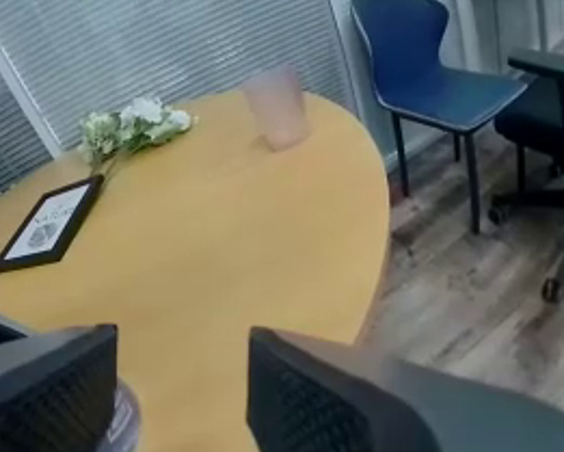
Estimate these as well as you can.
The distance from the camera to pixel x=243, y=355 is 9.4 inches.
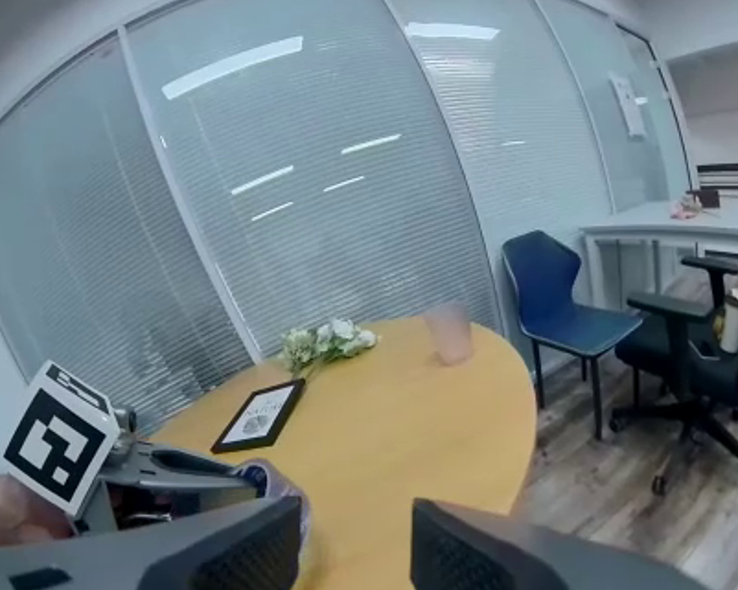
The distance from the camera to pixel x=483, y=318 is 49.9 inches.
